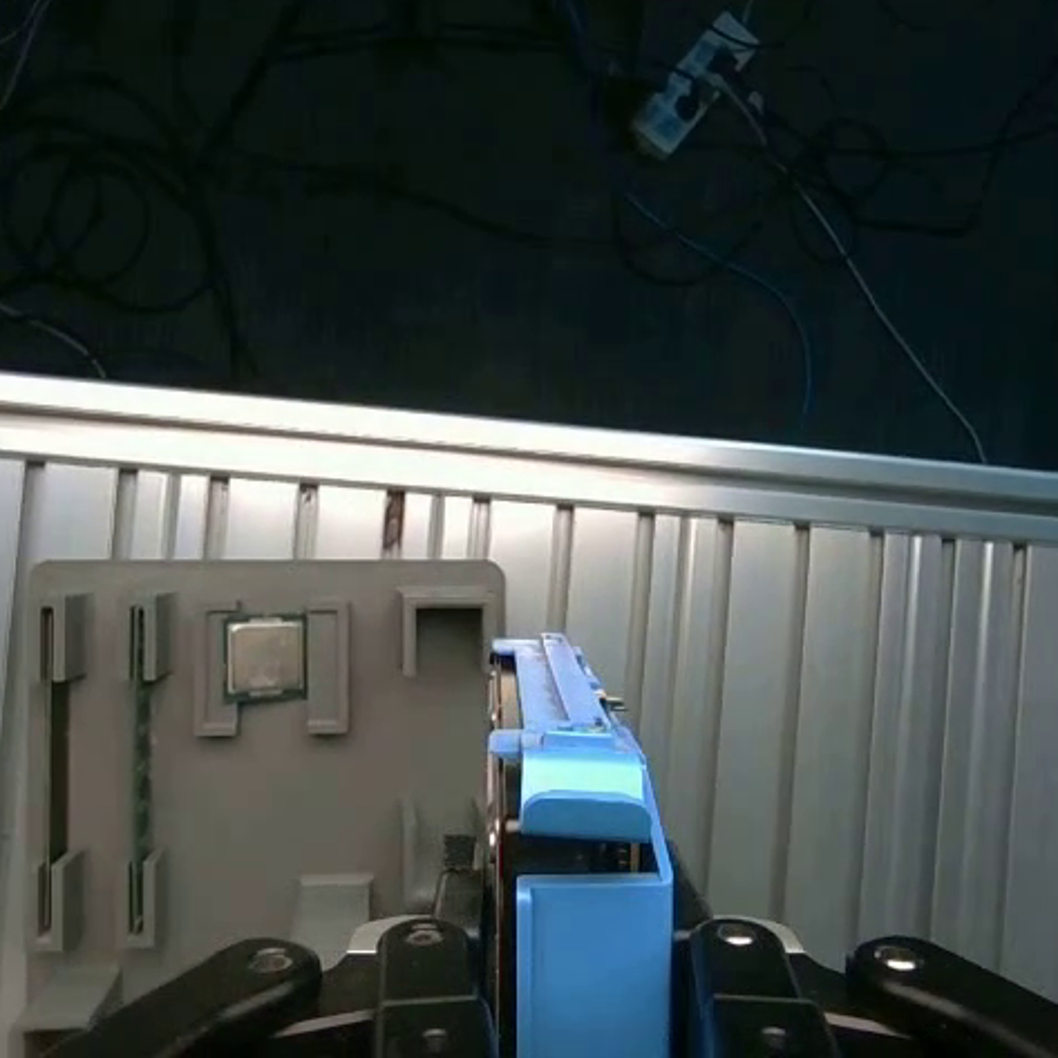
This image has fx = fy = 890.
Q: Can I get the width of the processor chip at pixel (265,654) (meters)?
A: 0.033 meters
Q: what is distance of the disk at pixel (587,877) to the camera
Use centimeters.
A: 11.8 centimeters
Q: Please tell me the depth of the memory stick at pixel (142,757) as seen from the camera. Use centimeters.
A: 38.3 centimeters
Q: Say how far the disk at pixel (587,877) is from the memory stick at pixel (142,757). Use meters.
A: 0.320 meters
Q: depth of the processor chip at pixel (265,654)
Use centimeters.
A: 38.6 centimeters
